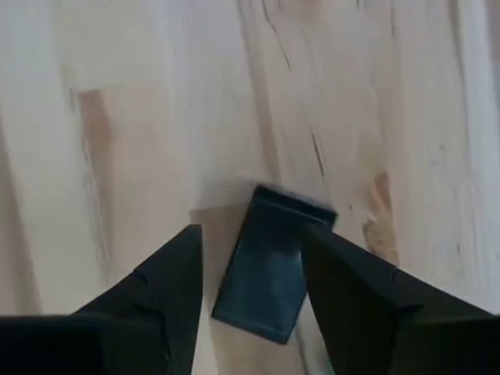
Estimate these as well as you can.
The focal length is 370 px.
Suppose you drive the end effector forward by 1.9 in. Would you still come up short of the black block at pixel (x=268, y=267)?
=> no
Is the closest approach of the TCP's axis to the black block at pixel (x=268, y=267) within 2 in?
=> yes
